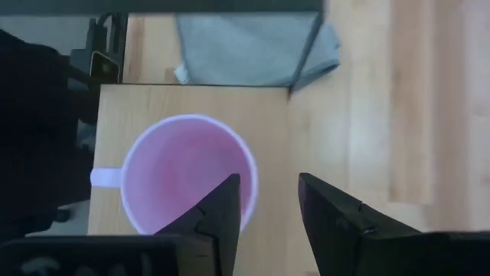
Right or left: which way to slide the gripper toward the shelf board located at (153,107)? Answer in JSON.
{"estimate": "left"}
Along the approach direction, how far must the gripper still advance to reach the shelf board located at (153,107) in centimetres? Answer in JSON.
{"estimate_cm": 15.0}
